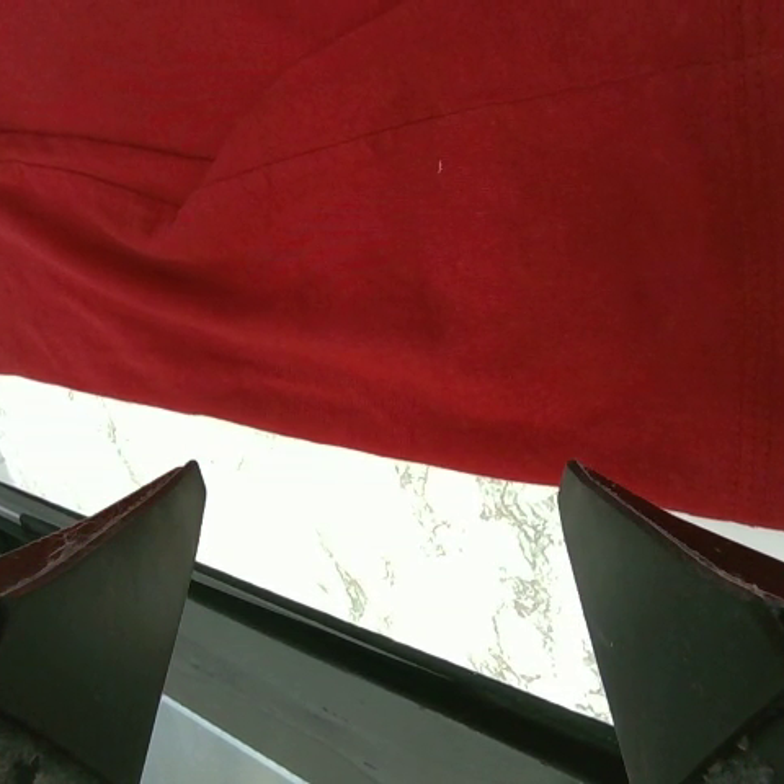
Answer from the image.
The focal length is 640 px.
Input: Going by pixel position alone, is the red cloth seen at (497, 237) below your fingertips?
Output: No.
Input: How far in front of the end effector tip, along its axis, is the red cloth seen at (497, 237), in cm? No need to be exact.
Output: About 7cm.
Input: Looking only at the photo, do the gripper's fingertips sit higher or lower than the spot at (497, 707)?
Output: In the photo, the gripper's fingertips appear higher than the spot at (497, 707).
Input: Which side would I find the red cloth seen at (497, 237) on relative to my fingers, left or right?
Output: The red cloth seen at (497, 237)? right.
